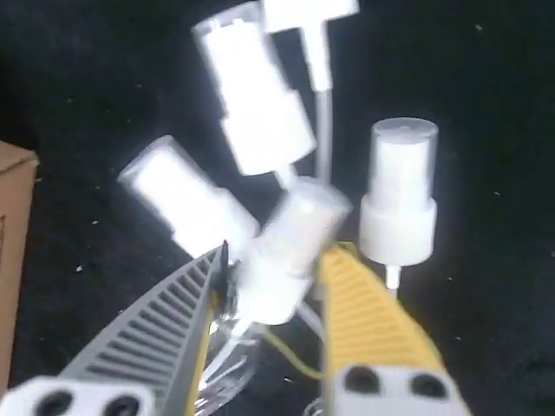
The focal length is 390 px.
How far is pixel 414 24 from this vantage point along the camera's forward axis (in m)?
0.121

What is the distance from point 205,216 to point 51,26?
3.06 inches

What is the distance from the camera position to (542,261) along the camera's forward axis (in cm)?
14.6

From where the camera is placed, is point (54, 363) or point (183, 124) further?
point (54, 363)

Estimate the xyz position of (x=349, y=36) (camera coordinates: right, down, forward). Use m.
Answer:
(0.025, -0.052, 0.122)

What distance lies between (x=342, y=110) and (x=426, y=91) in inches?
1.07

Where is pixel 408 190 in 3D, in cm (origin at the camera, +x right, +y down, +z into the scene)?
(4.4, -0.4, 12.3)

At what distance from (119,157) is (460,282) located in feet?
0.440

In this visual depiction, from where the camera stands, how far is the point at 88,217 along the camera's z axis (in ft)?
0.484

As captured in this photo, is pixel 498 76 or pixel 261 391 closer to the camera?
pixel 498 76

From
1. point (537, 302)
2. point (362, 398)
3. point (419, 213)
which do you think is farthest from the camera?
point (537, 302)

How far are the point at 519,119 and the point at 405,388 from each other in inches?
3.91

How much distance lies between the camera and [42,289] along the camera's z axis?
0.521 ft

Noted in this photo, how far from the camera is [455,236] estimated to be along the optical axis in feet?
0.472

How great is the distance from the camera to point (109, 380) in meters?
0.079

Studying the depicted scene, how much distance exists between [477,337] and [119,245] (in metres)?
0.146

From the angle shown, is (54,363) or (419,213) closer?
(419,213)

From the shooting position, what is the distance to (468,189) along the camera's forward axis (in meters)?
0.137

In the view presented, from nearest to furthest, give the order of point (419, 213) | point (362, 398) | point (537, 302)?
point (362, 398) → point (419, 213) → point (537, 302)

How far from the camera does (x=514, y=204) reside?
0.139m

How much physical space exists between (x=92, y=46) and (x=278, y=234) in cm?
8.5

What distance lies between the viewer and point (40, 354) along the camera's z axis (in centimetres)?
17.1

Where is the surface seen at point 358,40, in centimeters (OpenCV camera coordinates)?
(2.8, -5.1, 12.3)
